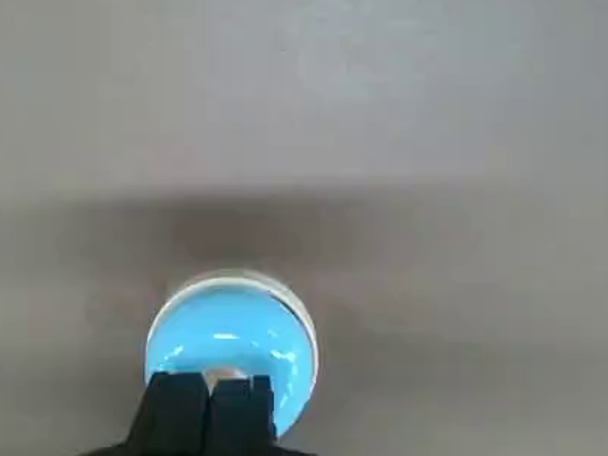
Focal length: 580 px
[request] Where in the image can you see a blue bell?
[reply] 231,339
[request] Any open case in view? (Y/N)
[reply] N
